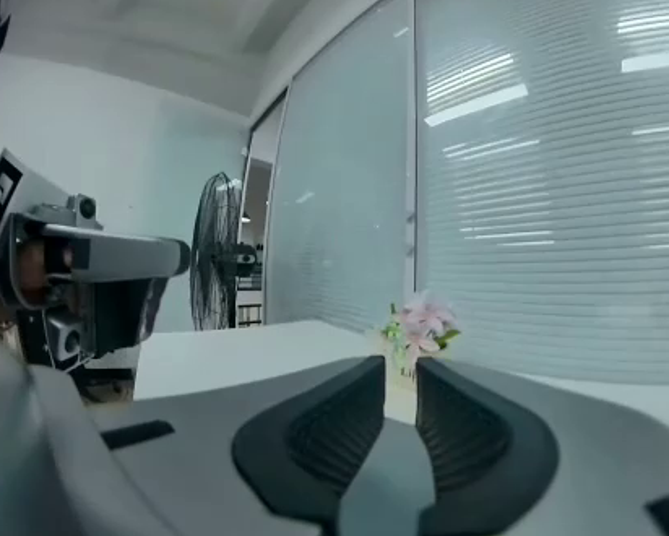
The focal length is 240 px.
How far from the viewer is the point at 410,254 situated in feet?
2.185

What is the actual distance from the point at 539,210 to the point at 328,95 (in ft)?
3.717

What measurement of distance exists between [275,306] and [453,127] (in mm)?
1230

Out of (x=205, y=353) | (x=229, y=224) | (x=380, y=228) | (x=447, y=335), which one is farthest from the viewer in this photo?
(x=229, y=224)

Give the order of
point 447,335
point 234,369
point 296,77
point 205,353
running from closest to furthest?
1. point 447,335
2. point 234,369
3. point 205,353
4. point 296,77

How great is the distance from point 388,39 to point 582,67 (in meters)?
0.806

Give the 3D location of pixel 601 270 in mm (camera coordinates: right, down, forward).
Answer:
(484, 22, 284)

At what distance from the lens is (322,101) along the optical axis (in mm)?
1120

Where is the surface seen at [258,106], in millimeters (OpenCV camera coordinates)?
(-759, -1430, 1987)

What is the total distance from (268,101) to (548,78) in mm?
2017

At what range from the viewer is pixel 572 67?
0.266m

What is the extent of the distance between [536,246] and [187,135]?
252.4 cm

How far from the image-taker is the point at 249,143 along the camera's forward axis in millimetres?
2196

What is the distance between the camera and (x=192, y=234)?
6.469 ft

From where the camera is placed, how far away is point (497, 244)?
1.532ft

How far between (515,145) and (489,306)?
390 mm

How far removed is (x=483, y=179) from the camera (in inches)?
19.30

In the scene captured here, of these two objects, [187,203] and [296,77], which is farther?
[187,203]

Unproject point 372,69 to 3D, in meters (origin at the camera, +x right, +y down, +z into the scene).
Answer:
(0.118, -0.834, 0.829)

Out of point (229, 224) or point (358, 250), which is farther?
point (229, 224)

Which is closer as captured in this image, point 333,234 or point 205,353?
point 205,353

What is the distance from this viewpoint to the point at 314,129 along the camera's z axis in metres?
1.152

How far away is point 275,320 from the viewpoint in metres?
1.404
